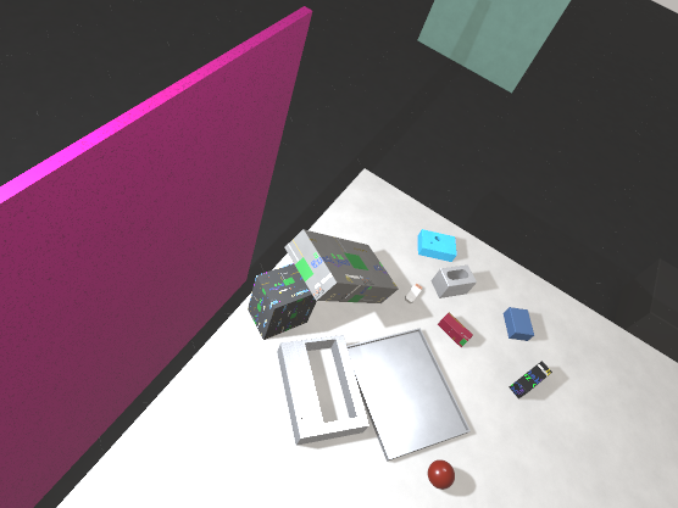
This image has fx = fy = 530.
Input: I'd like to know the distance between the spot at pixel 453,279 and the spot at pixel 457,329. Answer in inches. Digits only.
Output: 5
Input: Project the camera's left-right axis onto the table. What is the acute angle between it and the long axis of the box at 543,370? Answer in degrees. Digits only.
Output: 36
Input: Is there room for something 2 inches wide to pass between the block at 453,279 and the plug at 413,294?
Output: no
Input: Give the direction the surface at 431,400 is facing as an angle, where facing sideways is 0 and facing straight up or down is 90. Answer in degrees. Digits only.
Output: 90
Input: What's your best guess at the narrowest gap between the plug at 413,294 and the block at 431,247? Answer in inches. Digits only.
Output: 3
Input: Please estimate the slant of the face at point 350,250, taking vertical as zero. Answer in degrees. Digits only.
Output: 54
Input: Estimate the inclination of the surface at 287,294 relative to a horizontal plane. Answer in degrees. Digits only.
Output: 0
